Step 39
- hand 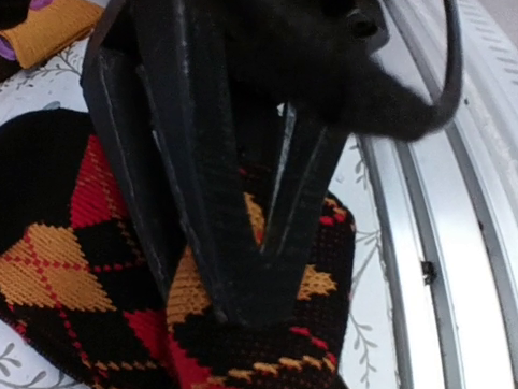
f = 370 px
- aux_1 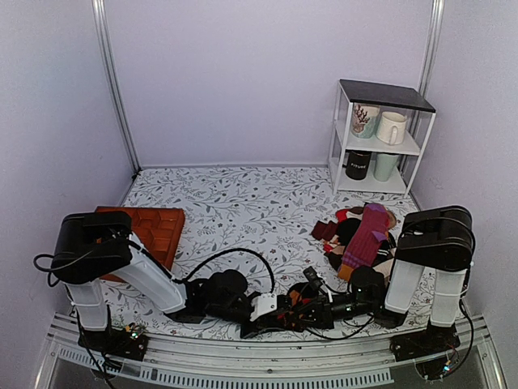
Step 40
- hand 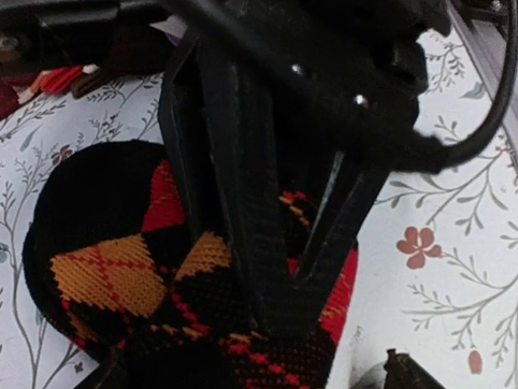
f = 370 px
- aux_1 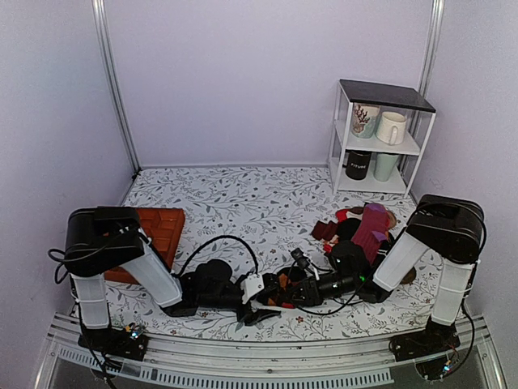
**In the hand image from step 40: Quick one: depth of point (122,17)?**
0.094m

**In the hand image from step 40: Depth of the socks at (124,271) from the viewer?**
0.107m

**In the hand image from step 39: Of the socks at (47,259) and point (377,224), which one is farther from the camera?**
Point (377,224)

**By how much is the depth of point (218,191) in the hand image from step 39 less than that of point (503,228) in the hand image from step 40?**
0.064m

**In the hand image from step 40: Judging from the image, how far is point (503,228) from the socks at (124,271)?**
0.147m

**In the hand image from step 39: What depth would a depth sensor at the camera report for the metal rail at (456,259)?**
0.120m

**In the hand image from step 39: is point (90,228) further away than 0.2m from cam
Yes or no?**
No

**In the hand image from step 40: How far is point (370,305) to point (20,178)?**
0.189m

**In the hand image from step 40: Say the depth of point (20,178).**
0.177m

